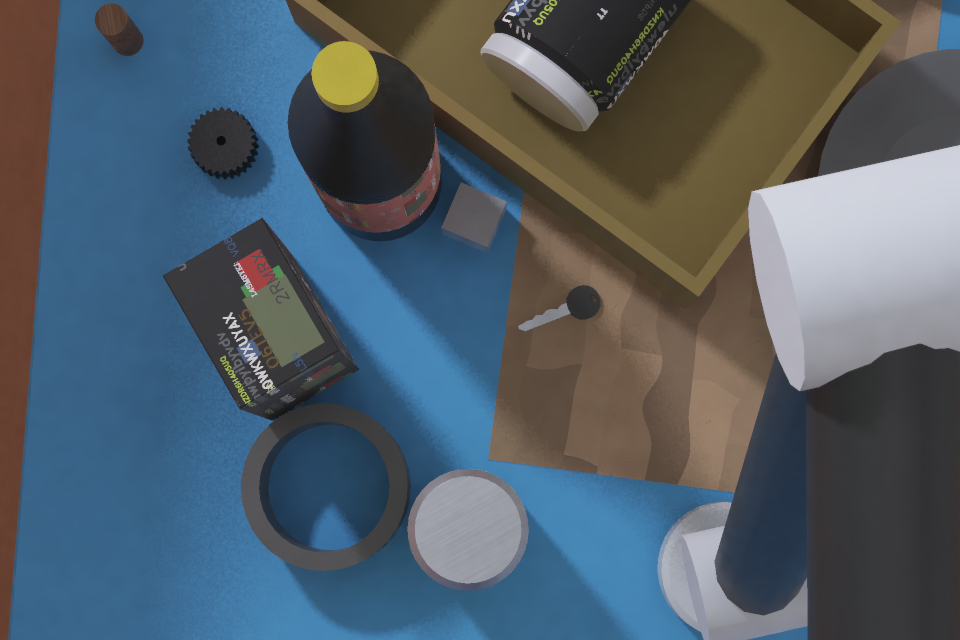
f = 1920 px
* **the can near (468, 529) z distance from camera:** 41.1 in.
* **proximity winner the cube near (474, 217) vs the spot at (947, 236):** The spot at (947, 236).
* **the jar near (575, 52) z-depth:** 43.4 in.
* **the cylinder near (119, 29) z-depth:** 44.8 in.
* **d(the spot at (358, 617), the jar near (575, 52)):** 14.2 in.
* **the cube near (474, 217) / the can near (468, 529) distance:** 8.1 in.
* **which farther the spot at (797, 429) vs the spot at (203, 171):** The spot at (203, 171).
